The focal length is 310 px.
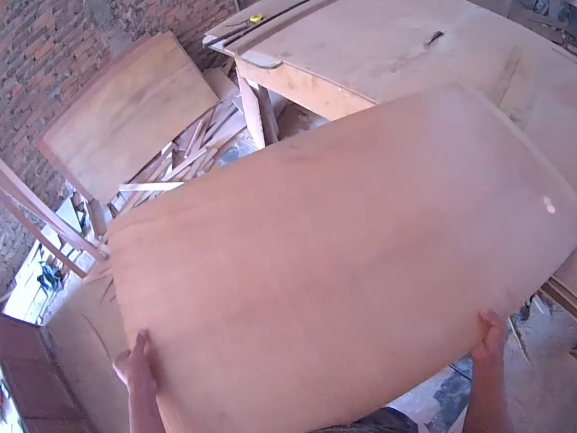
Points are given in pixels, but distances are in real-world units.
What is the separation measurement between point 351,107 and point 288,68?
0.337 m

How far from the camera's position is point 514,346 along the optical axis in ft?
3.747

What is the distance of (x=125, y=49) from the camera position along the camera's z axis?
181.1cm

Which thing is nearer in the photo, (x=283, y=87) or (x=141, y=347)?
(x=141, y=347)

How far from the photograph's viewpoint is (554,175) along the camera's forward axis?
628 mm

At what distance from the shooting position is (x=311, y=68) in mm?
1106

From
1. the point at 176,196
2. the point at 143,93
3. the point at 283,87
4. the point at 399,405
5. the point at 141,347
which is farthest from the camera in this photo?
the point at 143,93

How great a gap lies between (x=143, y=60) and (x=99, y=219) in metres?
1.186

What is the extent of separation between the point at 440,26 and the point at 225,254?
1.409 metres

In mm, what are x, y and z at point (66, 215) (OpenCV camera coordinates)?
(-1761, -3, 1993)

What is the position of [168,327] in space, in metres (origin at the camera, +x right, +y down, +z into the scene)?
(-0.246, 0.223, 0.571)

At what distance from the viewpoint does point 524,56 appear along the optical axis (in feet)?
3.277

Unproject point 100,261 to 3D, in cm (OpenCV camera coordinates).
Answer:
(-127.4, 29.9, 180.6)

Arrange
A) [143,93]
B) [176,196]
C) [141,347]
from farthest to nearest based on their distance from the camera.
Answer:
[143,93] > [176,196] > [141,347]

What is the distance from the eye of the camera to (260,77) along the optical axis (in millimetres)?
1407

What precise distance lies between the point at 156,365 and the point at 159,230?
0.293 metres

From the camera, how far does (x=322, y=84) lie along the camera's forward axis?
1127 millimetres

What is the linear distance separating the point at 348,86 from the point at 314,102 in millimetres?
254

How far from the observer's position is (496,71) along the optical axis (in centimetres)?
95.4

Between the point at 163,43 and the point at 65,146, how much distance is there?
3.459 ft

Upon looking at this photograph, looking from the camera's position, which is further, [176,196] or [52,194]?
[52,194]

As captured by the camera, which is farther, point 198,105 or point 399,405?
point 198,105

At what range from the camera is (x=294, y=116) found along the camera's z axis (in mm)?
2058
